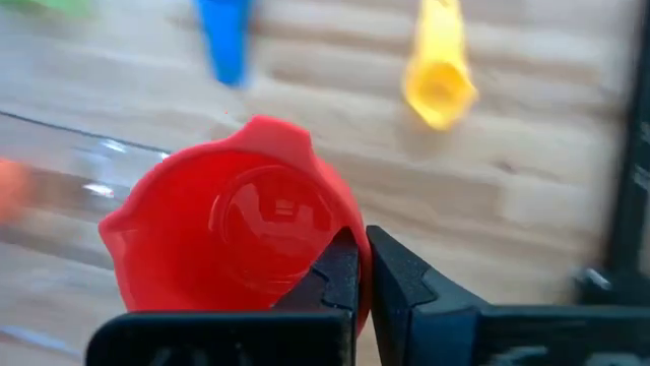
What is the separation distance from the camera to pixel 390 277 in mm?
73

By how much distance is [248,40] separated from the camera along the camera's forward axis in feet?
1.117

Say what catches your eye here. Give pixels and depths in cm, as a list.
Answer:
- red measuring cup (229,234): 13.7 cm

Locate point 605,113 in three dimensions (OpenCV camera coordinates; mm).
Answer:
(249, -64, 295)

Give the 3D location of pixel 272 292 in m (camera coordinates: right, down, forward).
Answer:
(-0.024, 0.044, 0.134)

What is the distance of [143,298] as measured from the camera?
0.112 meters

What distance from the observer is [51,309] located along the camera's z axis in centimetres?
34.9

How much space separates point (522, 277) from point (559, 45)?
21.7 centimetres

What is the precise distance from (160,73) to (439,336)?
0.387 m

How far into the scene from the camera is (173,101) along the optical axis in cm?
34.7

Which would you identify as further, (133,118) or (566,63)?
(133,118)

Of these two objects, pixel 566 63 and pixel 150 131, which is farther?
pixel 150 131

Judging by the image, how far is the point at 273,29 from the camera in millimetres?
338

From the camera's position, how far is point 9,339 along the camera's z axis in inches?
13.86

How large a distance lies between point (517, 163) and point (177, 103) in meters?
0.344

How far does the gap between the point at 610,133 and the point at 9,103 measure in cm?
62.5

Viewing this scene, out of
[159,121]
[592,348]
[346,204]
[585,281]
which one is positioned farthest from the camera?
[159,121]

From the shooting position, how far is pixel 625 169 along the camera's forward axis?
0.287 metres
